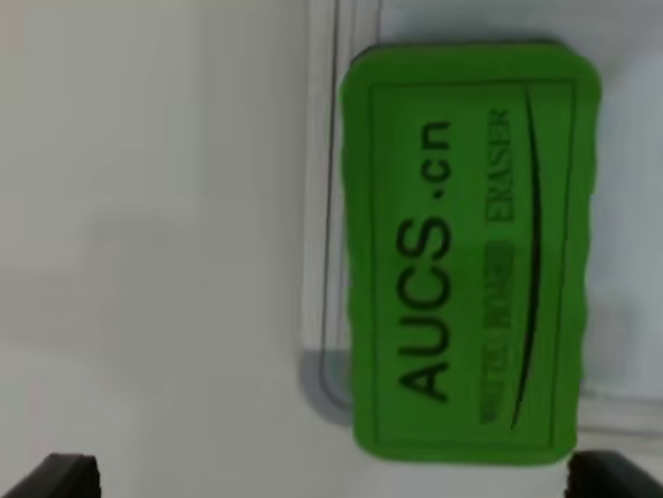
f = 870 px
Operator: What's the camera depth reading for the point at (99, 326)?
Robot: ~26.1 centimetres
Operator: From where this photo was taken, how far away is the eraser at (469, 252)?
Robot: ~20.8 centimetres
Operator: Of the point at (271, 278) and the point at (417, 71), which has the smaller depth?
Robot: the point at (417, 71)
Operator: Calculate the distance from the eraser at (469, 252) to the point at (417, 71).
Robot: ~4.4 centimetres
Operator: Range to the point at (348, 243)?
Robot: ~21.1 centimetres
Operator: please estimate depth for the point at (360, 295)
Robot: ~21.5 centimetres
